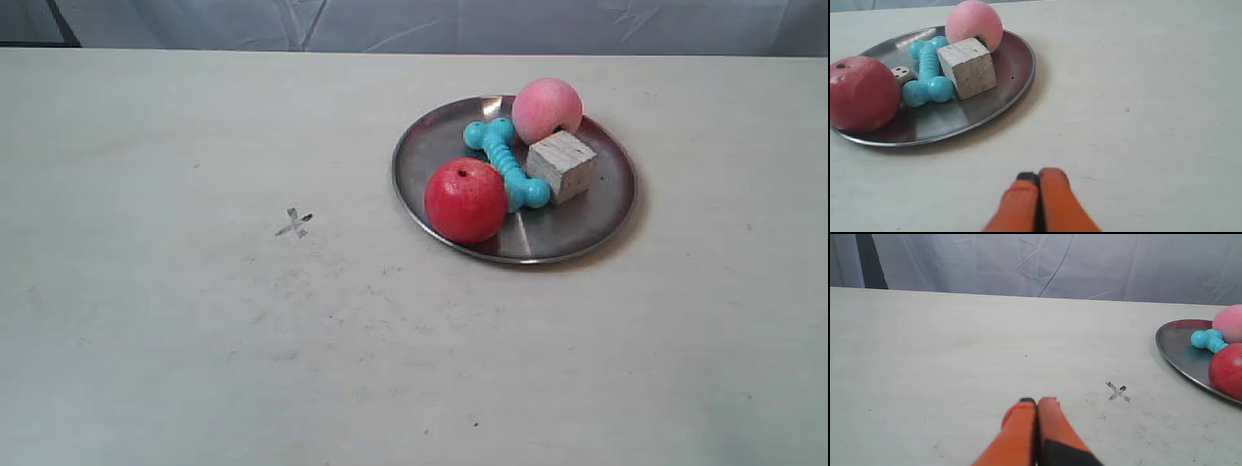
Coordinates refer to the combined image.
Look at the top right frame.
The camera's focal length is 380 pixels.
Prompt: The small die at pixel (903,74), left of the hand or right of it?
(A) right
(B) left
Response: (B)

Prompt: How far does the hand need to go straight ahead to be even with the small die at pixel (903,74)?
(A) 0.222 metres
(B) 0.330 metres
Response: (B)

